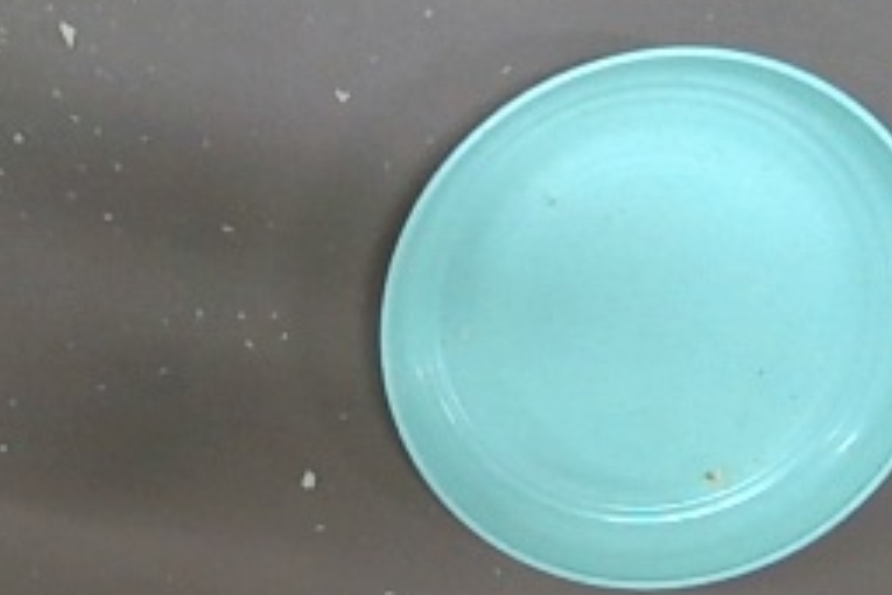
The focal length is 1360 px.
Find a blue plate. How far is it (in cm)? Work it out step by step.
Location: (673, 302)
Edges: (668, 50), (668, 586)
Size in pixels = 586 - 50 = 536 px
Physical size: about 19.9 cm
Depth = focal length * physical size / size in pixels = 1360 * 19.9 / 536 = 50.5 cm
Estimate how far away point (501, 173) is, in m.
0.47
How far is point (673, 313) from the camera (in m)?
0.49
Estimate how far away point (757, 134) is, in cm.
46.6
